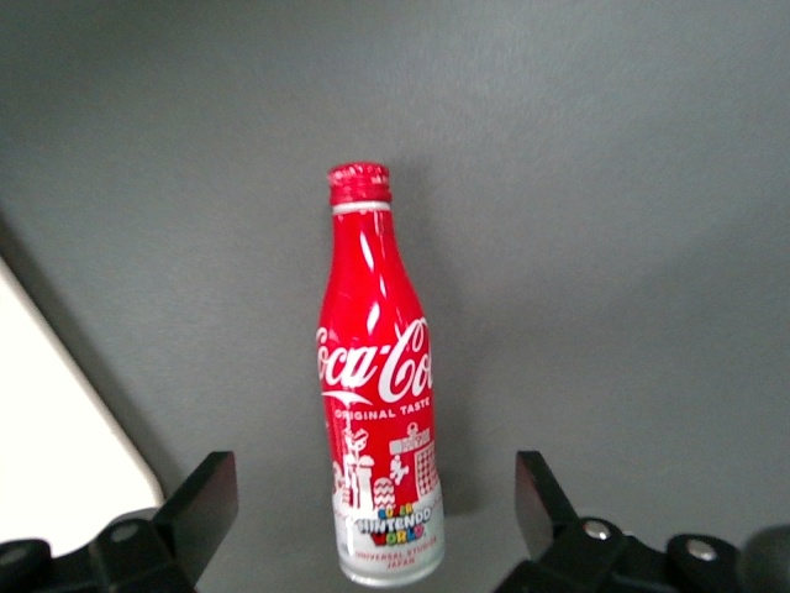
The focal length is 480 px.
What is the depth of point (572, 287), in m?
0.242
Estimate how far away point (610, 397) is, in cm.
24.5
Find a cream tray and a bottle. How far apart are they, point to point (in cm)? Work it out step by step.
Cream tray: pixel (51, 419), depth ≈ 25.4 cm
Bottle: pixel (373, 371), depth ≈ 19.8 cm
Difference across the image ≈ 18.1 cm
Depth difference = 25.4 − 19.8 = 5.6 cm
Straight-line distance = √(difference across the image² + depth difference²) = √(18.1² + 5.6²) = 18.9 cm
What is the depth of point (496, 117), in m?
0.238
